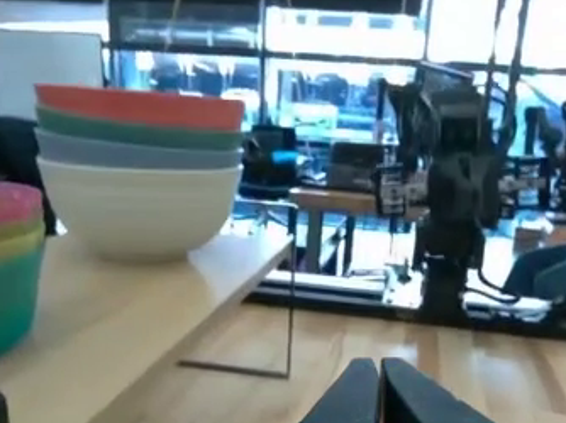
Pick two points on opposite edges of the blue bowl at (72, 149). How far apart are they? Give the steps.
Real size ≈ 14.2 cm
Edge pixels: (40, 144), (235, 165)
Size in pixels = √((235 − 40)² + (165 − 144)²) = 196 px
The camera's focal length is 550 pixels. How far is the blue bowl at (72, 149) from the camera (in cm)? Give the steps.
Distance from the camera = focal length × real size ÷ size in pixels = 550 × 14.2 ÷ 196 = 39.8 cm
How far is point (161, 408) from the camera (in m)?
0.509
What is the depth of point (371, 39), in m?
3.689
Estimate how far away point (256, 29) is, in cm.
386.0
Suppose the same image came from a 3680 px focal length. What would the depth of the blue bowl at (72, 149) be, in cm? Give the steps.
Distance from the camera = focal length × real size ÷ size in pixels = 3680 × 14.2 ÷ 196 = 266.6 cm
